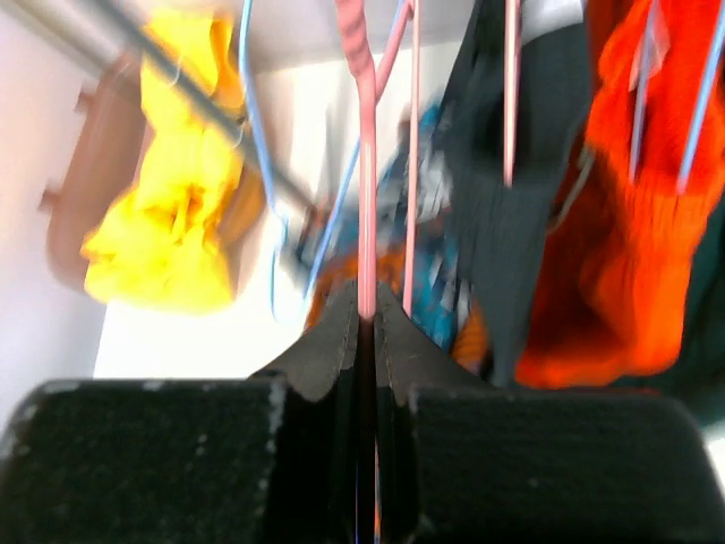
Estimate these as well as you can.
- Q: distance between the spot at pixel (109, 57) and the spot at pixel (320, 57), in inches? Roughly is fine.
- 14 inches.
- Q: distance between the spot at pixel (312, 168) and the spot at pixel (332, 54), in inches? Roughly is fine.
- 7 inches.
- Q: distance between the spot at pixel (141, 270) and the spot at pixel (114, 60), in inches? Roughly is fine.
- 17 inches.
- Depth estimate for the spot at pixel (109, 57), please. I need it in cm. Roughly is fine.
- 70 centimetres.
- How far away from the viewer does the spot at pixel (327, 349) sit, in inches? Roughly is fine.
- 4 inches.
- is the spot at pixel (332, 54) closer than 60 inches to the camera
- Yes.
